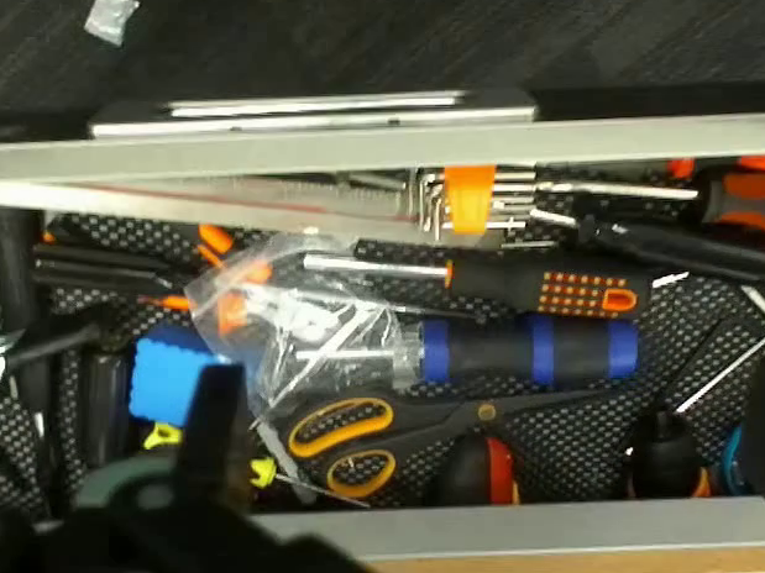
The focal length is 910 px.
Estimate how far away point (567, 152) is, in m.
0.43
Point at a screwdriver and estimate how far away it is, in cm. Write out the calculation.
Location: (588, 285)
Endpoints: (303, 263), (648, 290)
Size in the image = √((648 − 303)² + (290 − 263)²) = 346 px
Physical size ≈ 18.1 cm
Depth = focal length × physical size / size in the image = 910 × 18.1 / 346 = 47.6 cm
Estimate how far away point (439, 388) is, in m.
0.51
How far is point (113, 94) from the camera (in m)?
1.24
